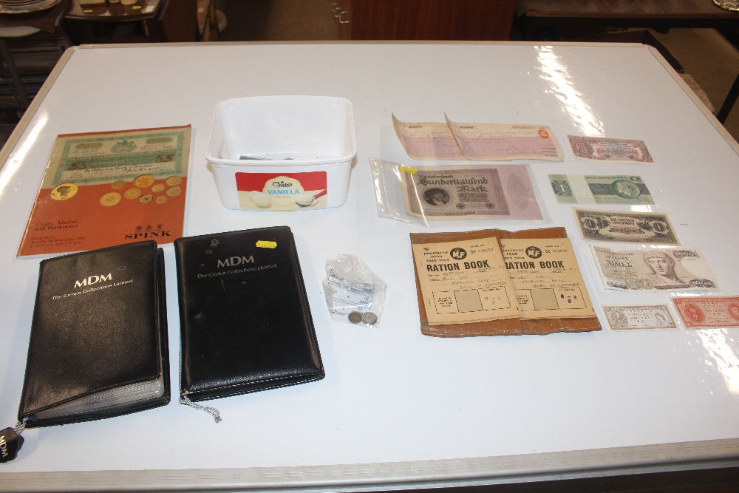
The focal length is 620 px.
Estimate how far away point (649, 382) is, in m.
0.675
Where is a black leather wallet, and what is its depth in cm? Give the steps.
Location: (97, 337)
Edges: (65, 423), (133, 244)
Size in the image = sqrt((133 - 65)**2 + (423 - 244)**2) = 191 px
Physical size ~ 19.9 cm
Depth = focal length * physical size / size in the image = 620 * 19.9 / 191 = 64.6 cm
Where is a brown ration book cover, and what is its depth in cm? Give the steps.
Location: (505, 322)
Edges: (413, 264), (599, 330)
Size in the image = sqrt((599 - 413)**2 + (330 - 264)**2) = 197 px
Physical size ~ 22.7 cm
Depth = focal length * physical size / size in the image = 620 * 22.7 / 197 = 71.4 cm
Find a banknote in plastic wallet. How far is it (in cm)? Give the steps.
Location: (470, 192)
Edges: (403, 191), (535, 195)
Size in the image = sqrt((535 - 403)**2 + (195 - 191)**2) = 132 px
Physical size ~ 18.0 cm
Depth = focal length * physical size / size in the image = 620 * 18.0 / 132 = 84.5 cm
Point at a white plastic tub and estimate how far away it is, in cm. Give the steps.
Location: (282, 152)
Edges: (205, 155), (355, 148)
Size in the image = sqrt((355 - 205)**2 + (155 - 148)**2) = 150 px
Physical size ~ 20.1 cm
Depth = focal length * physical size / size in the image = 620 * 20.1 / 150 = 83.1 cm
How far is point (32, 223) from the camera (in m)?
0.766
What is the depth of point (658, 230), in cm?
81.7
